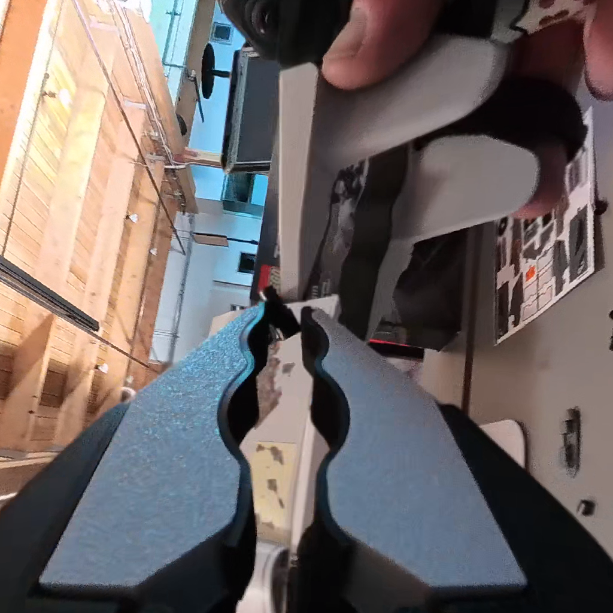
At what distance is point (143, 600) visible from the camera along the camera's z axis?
0.057 m

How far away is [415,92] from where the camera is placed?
0.132m

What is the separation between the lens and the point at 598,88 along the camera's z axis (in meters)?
0.165

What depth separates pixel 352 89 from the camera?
13.8cm

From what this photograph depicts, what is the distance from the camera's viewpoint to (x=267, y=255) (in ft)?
1.961

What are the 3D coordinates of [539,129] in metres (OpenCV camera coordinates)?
(0.076, -0.057, 0.171)

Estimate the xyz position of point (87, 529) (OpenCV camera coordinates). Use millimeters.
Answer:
(-32, 33, 66)

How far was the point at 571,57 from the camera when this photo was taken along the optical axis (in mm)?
173

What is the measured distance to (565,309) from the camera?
1.275ft

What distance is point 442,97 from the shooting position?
0.421ft

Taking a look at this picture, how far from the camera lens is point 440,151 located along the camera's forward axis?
0.575 feet
